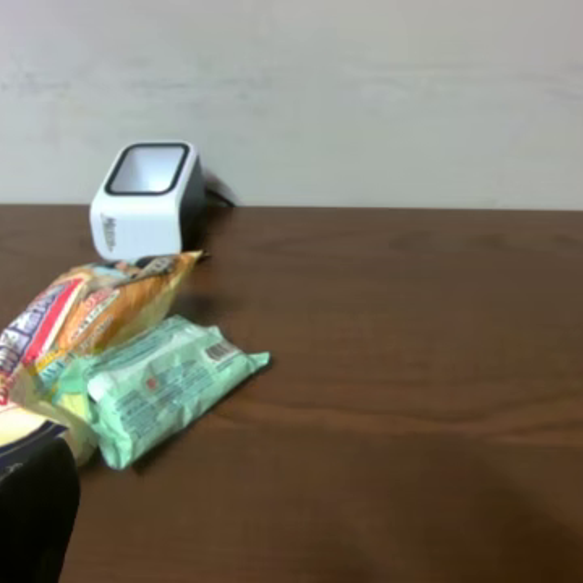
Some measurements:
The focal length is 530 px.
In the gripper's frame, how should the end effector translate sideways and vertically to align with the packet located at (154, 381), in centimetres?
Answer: left: 10.7 / down: 10.8
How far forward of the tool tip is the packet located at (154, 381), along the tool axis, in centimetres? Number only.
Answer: 18.8
